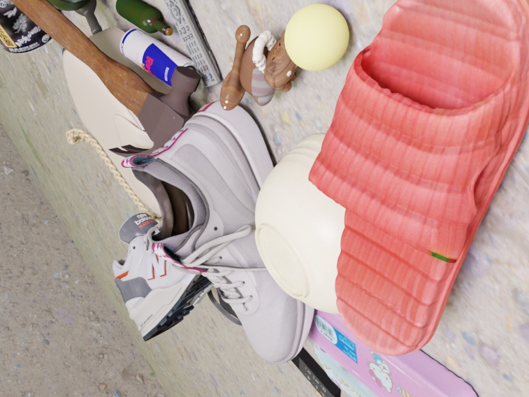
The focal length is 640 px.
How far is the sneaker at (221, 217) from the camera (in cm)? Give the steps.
Opposite edges: (252, 116), (252, 348)
Actual size across the line of sight ≈ 21.5 cm
Size in the image = 348 - 116 = 232 px
Distance from the camera = focal length · actual size / size in the image = 640 · 21.5 / 232 = 59.3 cm
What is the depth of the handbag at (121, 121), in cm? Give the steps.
Opposite edges: (109, 28), (160, 214)
Actual size across the line of sight ≈ 23.4 cm
Size in the image = √((160 - 109)² + (214 - 28)²) = 193 px
Distance from the camera = focal length · actual size / size in the image = 640 · 23.4 / 193 = 77.6 cm
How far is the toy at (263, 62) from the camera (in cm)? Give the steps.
Opposite edges: (239, 26), (238, 104)
Actual size across the line of sight ≈ 5.9 cm
Size in the image = √((239 - 238)² + (104 - 26)²) = 78 px
Distance from the camera = focal length · actual size / size in the image = 640 · 5.9 / 78 = 48.4 cm
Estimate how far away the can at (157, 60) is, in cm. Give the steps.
Opposite edges: (132, 28), (194, 68)
Actual size across the line of sight ≈ 7.6 cm
Size in the image = √((194 - 132)² + (68 - 28)²) = 74 px
Distance from the camera = focal length · actual size / size in the image = 640 · 7.6 / 74 = 65.7 cm
